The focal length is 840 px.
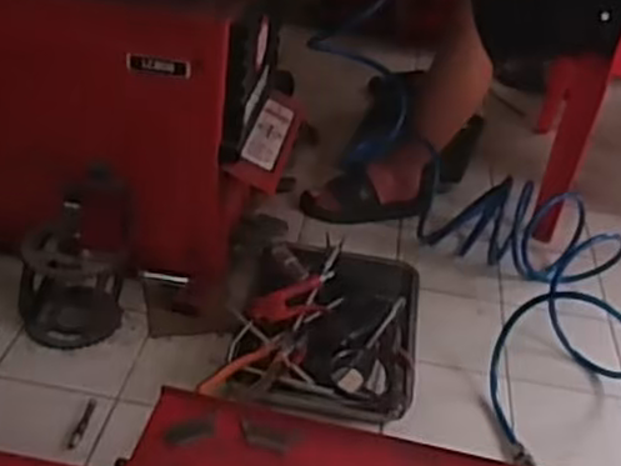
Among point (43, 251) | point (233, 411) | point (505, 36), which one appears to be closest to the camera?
point (233, 411)

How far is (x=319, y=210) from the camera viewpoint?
1.77 m

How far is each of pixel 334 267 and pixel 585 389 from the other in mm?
450

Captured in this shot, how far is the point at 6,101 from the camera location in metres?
1.52

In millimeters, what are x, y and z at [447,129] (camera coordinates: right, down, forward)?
(273, -207, 1661)

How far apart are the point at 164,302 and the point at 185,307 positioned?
0.128ft

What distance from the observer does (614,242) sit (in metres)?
1.55

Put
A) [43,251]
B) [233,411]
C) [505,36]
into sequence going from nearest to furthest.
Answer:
[233,411]
[43,251]
[505,36]

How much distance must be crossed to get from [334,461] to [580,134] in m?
0.91

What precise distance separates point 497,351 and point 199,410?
0.58 meters

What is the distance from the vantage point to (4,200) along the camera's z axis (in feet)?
5.18

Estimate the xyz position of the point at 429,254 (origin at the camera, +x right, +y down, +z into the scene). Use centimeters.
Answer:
(23.1, 3.8, 165.9)

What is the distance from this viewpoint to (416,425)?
128.1 cm

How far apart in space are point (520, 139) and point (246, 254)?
99.5cm

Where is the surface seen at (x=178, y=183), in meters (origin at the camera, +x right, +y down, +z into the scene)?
(-0.225, -0.087, 1.436)

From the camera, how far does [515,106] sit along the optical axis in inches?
90.32

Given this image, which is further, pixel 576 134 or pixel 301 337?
pixel 576 134

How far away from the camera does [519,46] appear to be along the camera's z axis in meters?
1.51

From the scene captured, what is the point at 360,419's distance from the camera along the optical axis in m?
1.27

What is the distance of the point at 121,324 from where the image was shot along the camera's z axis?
4.687 ft

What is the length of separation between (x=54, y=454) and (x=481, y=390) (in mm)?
644
